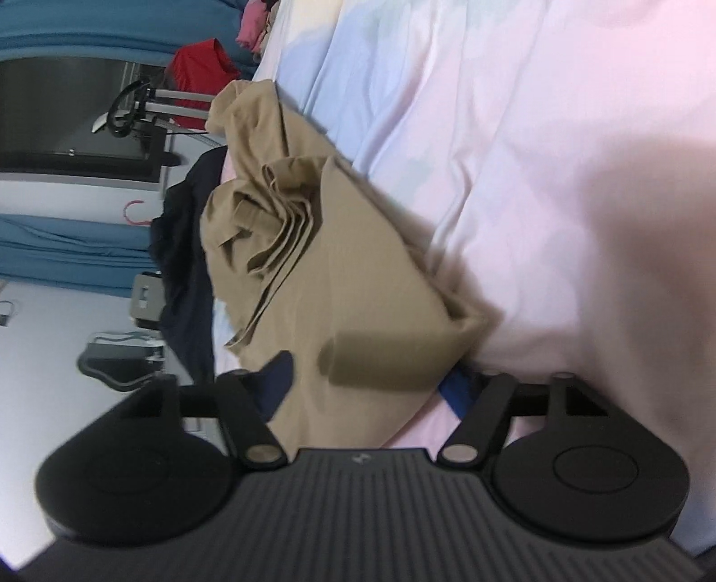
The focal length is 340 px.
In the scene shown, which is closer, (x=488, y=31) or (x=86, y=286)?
(x=488, y=31)

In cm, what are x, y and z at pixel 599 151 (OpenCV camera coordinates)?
(8.4, -4.8, 8.6)

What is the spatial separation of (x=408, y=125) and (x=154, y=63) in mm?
1533

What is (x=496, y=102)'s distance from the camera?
0.127m

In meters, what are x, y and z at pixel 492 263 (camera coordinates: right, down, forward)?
(0.055, -0.011, 0.130)

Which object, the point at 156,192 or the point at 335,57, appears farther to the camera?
the point at 156,192

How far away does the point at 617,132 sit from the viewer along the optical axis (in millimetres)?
79

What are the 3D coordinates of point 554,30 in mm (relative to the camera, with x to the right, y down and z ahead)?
(84, -110, 91)

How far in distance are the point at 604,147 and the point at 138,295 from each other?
1.636 metres

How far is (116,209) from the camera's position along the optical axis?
1556 millimetres

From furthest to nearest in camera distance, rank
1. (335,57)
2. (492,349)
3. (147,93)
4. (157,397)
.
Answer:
(147,93) → (335,57) → (492,349) → (157,397)

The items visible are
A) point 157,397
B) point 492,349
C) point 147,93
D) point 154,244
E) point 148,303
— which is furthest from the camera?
point 148,303

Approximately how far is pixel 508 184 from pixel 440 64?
100 millimetres

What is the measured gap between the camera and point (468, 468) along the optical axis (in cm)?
5.5

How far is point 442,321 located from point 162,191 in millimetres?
1954

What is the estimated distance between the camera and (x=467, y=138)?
5.69 inches

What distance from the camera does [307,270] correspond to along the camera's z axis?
24.5 cm

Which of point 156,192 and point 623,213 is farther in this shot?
point 156,192

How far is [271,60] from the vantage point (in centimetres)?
44.7

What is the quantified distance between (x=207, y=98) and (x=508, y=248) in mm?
1313

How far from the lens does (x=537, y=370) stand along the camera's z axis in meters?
0.109

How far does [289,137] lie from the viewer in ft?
0.926

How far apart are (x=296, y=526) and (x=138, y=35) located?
67.37 inches
